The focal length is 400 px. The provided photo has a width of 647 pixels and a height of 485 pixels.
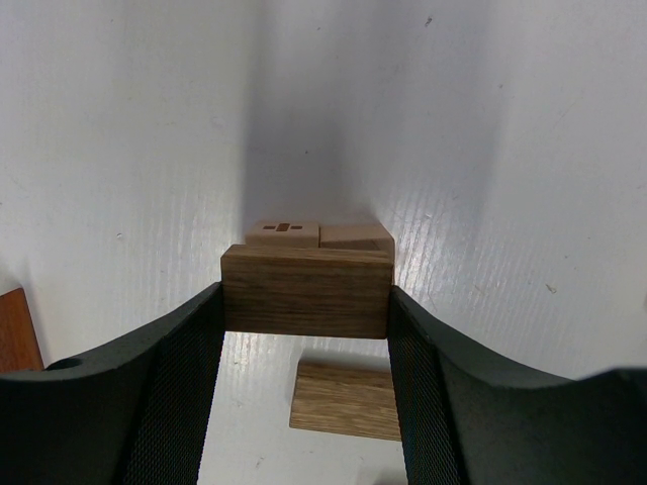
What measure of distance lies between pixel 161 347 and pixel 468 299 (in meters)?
0.15

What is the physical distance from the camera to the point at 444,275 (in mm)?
192

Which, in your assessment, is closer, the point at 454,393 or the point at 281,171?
the point at 454,393

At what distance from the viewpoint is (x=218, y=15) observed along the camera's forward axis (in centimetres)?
16.4

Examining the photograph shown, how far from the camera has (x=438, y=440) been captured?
0.08m

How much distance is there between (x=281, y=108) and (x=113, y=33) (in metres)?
0.08

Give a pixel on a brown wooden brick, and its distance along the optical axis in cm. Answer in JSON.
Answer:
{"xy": [305, 293], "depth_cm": 13.7}

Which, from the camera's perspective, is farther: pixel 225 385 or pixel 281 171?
pixel 225 385

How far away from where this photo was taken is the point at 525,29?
166mm

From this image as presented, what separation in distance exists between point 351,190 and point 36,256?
0.503 ft

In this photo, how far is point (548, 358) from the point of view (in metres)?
0.20

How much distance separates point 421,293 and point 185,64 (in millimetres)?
149

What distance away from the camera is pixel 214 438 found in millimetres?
212

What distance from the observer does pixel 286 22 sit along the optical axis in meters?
0.16

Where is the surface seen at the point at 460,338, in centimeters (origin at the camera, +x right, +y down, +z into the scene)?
(3.3, 2.2, 9.4)

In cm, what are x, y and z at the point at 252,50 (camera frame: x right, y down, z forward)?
(-3.0, -8.3, 16.7)

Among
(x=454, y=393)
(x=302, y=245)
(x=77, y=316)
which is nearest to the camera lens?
(x=454, y=393)

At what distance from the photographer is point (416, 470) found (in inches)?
3.95

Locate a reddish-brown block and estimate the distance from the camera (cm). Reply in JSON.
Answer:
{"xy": [15, 331], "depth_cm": 18.5}
